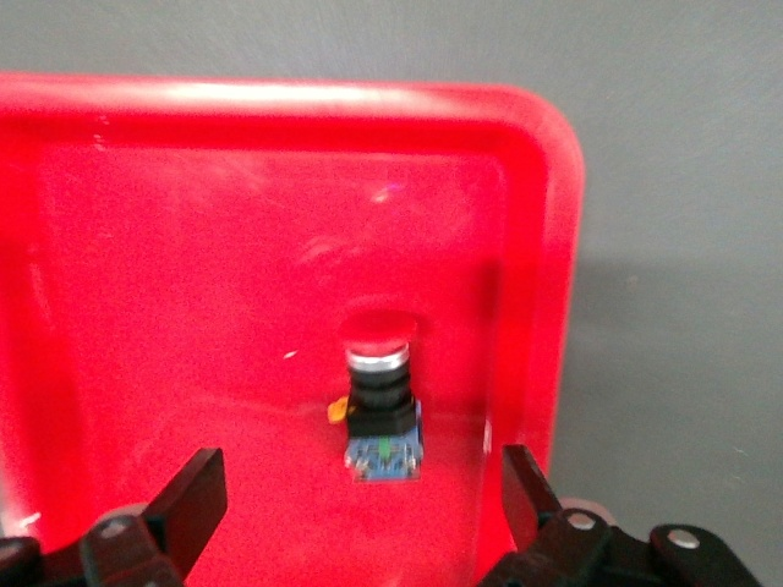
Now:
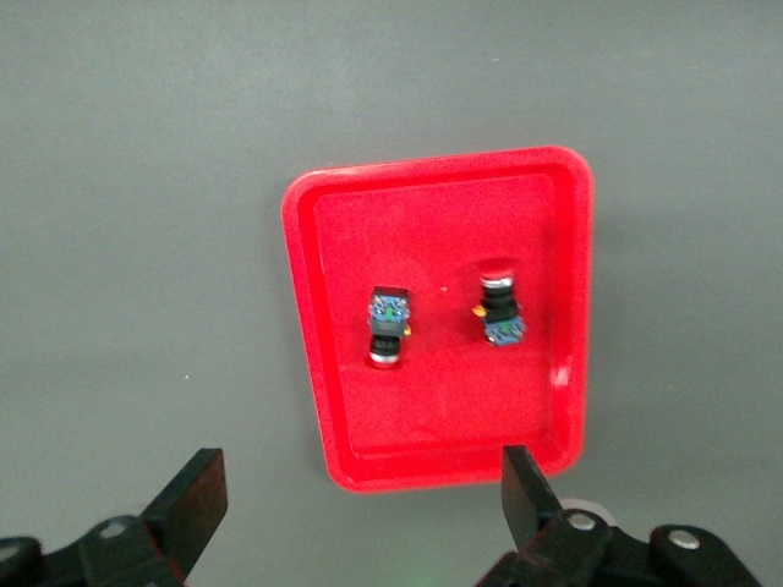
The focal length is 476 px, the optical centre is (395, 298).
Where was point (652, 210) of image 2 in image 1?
[693, 258]
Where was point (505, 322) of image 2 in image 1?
[386, 439]
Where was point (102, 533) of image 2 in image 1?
on the gripper
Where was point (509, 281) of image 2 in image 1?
[401, 361]
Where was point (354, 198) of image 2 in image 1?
[117, 156]
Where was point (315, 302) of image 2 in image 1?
[16, 348]
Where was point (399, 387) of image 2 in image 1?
hidden
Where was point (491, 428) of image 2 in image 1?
out of view
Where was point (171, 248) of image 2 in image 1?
out of view
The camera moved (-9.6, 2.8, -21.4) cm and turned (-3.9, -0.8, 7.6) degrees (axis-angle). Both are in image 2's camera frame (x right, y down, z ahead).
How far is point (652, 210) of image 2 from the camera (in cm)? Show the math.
Match in image 1: (693, 258)
Lens distortion: small
Without the rotation = (693, 258) rotated by (3.9, 0.8, -7.6) degrees = (695, 184)
Disparity in x = 695 - 652 = 43 px
Pixels from centre = 695 - 395 = 300 px
Depth = (focal length * move right - pixels from centre * move ahead) / disparity = (476 * (-9.6) - 300 * (-21.4)) / 43 = (-4569.6 - (-6420)) / 43 = 1850.4 / 43 = 43.0 cm
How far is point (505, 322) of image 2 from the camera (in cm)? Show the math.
Match in image 1: (386, 439)
Lens distortion: small
Without the rotation = (386, 439) rotated by (3.9, 0.8, -7.6) degrees = (409, 404)
Disparity in x = 409 - 505 = -96 px
Pixels from centre = 409 - 395 = 14 px
Depth = (focal length * move right - pixels from centre * move ahead) / disparity = (476 * (-9.6) - 14 * (-21.4)) / (-96) = (-4569.6 - (-299.6)) / (-96) = -4270 / (-96) = 44.5 cm
